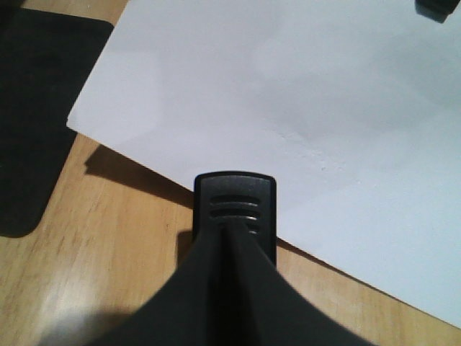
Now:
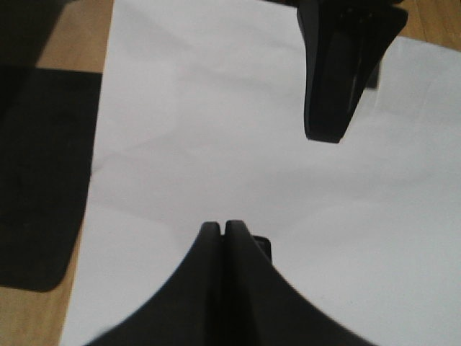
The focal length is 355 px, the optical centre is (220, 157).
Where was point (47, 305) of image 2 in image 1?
[19, 252]
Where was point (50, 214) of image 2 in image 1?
[28, 158]
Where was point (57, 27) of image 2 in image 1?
out of view
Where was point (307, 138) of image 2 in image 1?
moved
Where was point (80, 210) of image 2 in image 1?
[61, 156]
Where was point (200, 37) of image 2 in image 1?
out of view
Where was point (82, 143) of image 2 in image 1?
[67, 88]
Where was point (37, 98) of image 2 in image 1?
[20, 39]
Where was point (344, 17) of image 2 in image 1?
out of view
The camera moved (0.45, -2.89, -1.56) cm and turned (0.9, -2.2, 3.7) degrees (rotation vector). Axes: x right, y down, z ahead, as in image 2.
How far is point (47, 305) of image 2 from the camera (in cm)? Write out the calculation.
Same point in image 1: (19, 252)
Lens distortion: small
Without the rotation = (19, 252) rotated by (-0.9, 2.2, -3.7) degrees = (42, 268)
Disparity in y = 268 − 305 = -37 px
Pixels from centre = 268 − 157 = 111 px
Depth = (focal length × move down − pixels from centre × move ahead) / disparity = (355 × (-2.89) − 111 × (-1.56)) / (-37) = (-1025.95 − (-173.16)) / (-37) = -852.79 / (-37) = 23.0 cm
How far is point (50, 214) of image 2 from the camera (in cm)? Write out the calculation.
Same point in image 1: (28, 158)
Lens distortion: small
Without the rotation = (28, 158) rotated by (-0.9, 2.2, -3.7) degrees = (46, 175)
Disparity in y = 175 − 214 = -39 px
Pixels from centre = 175 − 157 = 18 px
Depth = (focal length × move down − pixels from centre × move ahead) / disparity = (355 × (-2.89) − 18 × (-1.56)) / (-39) = (-1025.95 − (-28.08)) / (-39) = -997.87 / (-39) = 25.6 cm
